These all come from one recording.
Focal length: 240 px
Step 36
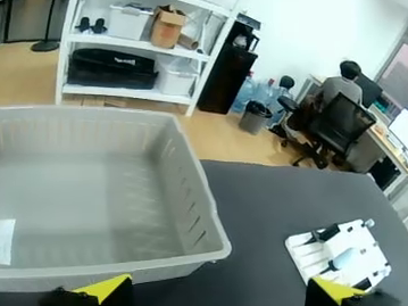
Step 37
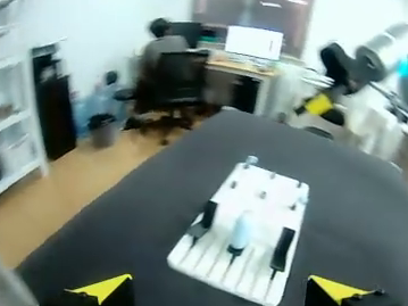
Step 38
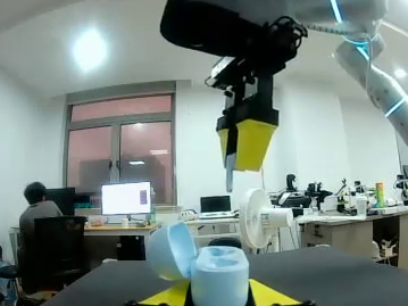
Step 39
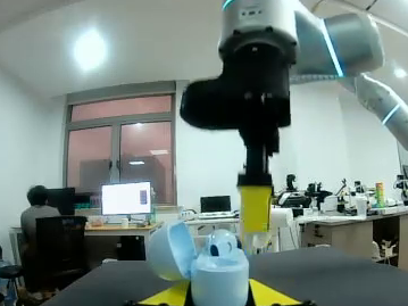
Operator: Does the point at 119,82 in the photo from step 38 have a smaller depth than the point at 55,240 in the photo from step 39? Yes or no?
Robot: no
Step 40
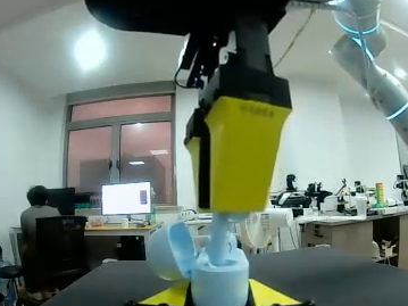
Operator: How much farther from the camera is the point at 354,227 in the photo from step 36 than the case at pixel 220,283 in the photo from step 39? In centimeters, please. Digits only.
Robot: 37.0
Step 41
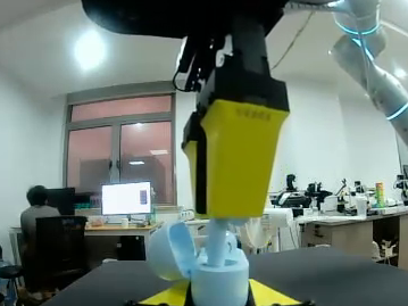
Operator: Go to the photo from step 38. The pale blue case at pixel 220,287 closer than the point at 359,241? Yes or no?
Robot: yes
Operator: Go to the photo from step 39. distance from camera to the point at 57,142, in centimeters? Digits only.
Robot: 291.5
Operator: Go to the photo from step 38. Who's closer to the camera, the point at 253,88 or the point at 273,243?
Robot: point at 253,88
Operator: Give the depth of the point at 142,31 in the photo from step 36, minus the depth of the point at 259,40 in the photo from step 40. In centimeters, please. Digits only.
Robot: 142.5
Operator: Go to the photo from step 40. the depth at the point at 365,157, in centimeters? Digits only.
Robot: 278.9
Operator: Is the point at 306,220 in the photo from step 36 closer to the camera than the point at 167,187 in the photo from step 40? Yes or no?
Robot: yes
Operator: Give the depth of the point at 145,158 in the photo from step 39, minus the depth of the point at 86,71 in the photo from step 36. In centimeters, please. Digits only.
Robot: 134.8
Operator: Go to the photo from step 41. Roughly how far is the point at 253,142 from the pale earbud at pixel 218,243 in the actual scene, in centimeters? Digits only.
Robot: 4.2
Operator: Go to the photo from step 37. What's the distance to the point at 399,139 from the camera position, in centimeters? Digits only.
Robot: 152.9
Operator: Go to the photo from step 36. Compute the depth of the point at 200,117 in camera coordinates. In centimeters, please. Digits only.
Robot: 215.7
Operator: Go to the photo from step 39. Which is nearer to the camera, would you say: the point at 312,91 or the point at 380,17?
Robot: point at 380,17
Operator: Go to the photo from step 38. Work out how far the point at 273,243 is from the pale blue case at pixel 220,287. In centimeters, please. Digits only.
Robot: 120.7
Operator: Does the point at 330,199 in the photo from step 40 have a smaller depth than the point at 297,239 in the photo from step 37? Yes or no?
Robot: no
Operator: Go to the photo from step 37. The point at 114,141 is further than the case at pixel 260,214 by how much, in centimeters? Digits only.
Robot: 174.5
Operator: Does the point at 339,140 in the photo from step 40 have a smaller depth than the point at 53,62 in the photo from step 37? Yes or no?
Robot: no
